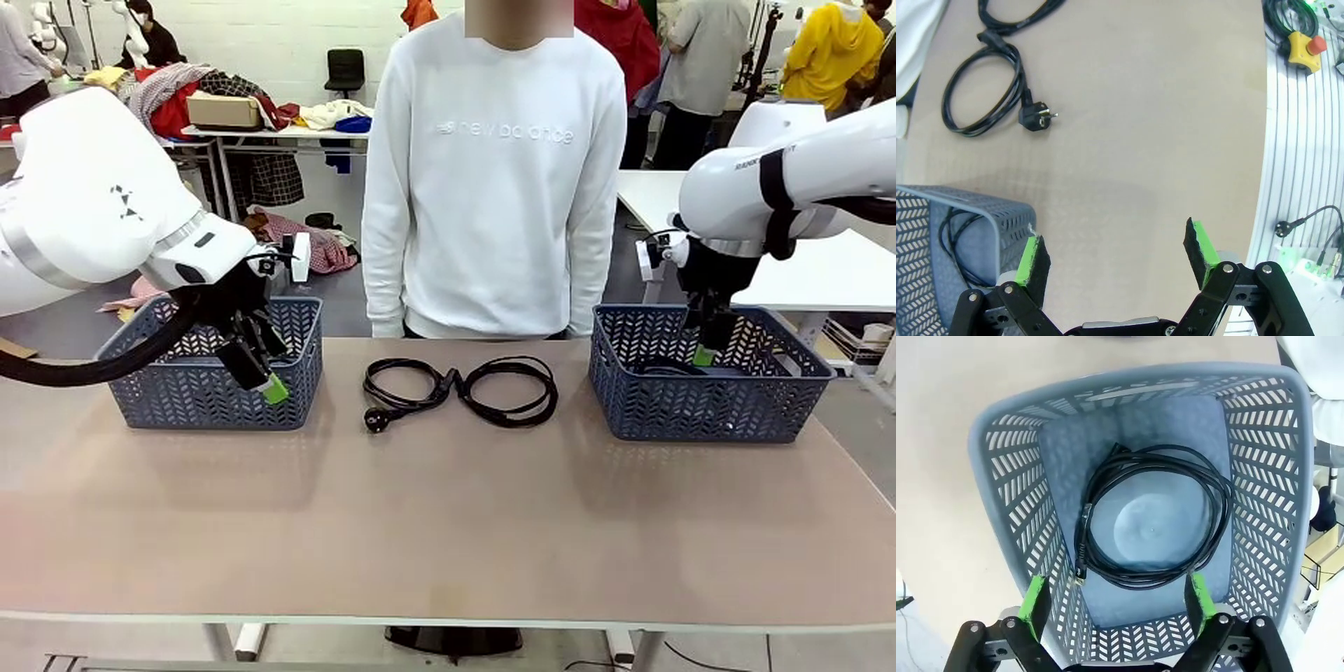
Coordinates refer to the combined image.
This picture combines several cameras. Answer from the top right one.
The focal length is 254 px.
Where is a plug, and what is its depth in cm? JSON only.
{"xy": [1034, 117], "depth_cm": 30.8}
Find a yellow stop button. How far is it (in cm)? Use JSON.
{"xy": [1303, 51], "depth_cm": 40.6}
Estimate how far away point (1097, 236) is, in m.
0.335
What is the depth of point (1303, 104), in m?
0.461
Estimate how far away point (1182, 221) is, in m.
0.331
